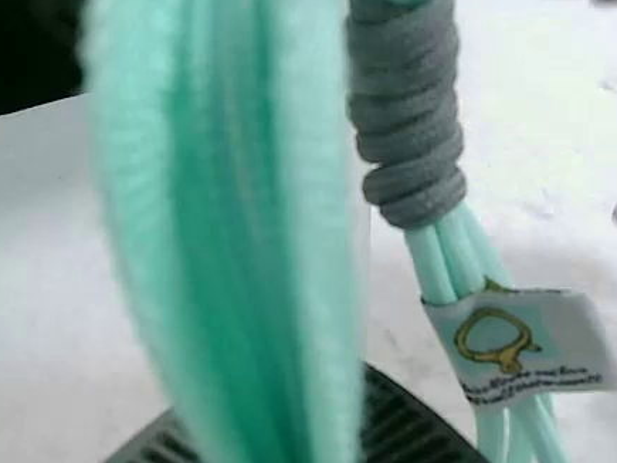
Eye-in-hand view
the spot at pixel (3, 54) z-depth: 51.5 centimeters
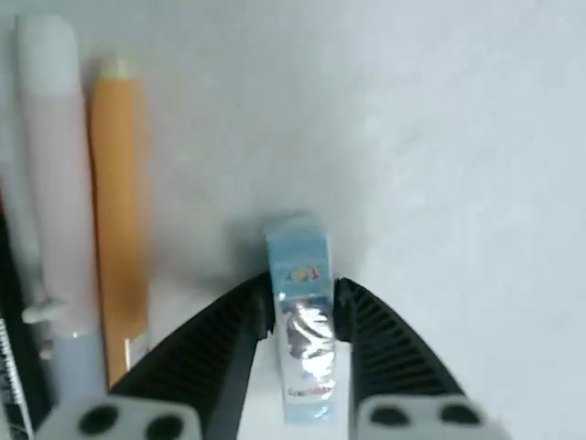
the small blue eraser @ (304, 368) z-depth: 13.2 centimeters
